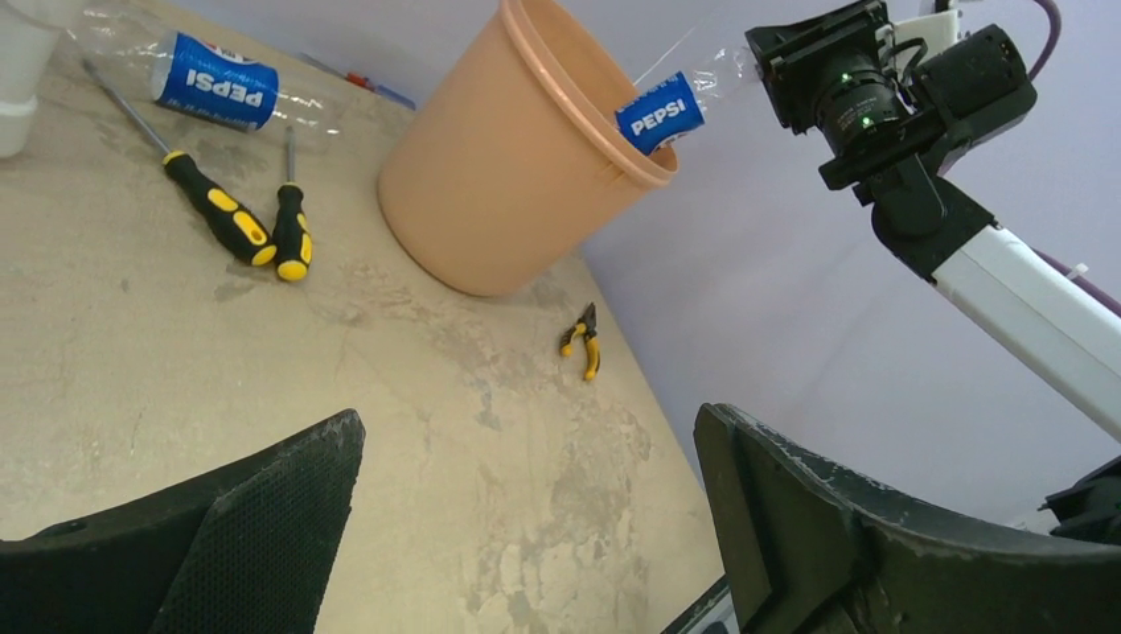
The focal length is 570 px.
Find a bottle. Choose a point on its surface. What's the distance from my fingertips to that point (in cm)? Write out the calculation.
Where the fingertips would meet: at (539, 414), depth ≈ 14.8 cm
Bottle: at (664, 115), depth ≈ 55.3 cm
Ahead = object depth − fingertip depth = 55.3 − 14.8 = 40.5 cm
Right of the fingertips ≈ 10.1 cm
Down from the fingertips ≈ -22.3 cm
Total distance = √(ahead² + right² + down²) = √(40.5² + 10.1² + (-22.3)²) = 47.3 cm
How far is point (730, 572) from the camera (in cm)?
12.3
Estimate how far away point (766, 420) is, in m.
0.79
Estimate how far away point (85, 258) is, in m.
0.35
